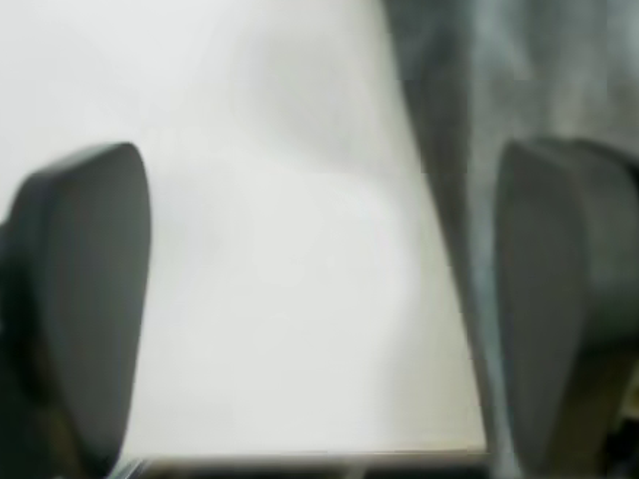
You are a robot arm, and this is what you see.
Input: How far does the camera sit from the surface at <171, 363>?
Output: 24 cm
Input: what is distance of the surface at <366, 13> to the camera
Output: 19 cm
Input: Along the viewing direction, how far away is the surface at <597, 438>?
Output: 9 cm
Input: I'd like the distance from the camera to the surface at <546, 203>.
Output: 9 cm
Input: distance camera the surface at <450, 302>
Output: 20 cm
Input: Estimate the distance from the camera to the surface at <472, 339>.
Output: 20 cm
